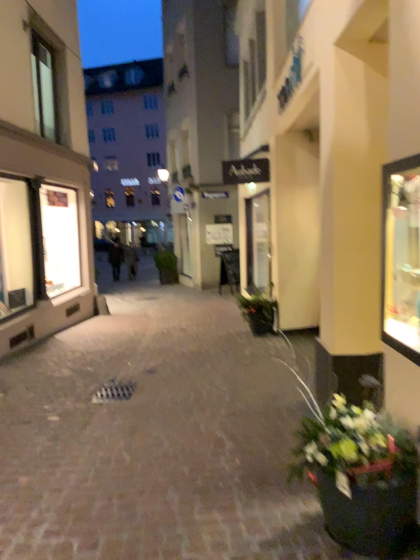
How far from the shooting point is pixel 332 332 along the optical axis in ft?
11.9

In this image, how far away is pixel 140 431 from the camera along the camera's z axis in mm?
3467

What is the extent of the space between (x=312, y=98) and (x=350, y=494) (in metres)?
2.85

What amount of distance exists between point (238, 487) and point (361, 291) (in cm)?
160

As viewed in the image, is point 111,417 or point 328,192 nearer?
point 328,192

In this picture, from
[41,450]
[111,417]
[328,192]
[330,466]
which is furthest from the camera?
[111,417]

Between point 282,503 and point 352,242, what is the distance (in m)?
1.83

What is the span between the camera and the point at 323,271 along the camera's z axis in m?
3.68

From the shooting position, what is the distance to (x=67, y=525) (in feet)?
7.60

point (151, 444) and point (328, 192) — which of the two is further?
point (328, 192)

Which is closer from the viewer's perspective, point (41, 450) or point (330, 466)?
point (330, 466)

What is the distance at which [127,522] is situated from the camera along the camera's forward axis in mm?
2314

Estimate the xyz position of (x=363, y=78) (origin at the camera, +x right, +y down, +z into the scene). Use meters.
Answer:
(1.08, -1.37, 3.24)

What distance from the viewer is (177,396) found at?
162 inches

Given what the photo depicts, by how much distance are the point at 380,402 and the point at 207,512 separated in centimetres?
110

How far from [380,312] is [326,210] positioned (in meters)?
1.08

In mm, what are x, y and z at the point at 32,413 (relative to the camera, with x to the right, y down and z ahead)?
(-1477, 1170, 3867)

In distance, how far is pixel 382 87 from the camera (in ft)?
10.5

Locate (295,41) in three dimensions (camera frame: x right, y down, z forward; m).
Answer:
(0.77, -2.08, 4.13)

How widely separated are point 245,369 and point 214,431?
130 centimetres

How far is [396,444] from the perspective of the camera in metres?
2.03

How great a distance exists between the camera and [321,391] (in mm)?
3516

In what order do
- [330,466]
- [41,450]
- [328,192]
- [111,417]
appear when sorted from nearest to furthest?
[330,466], [41,450], [328,192], [111,417]
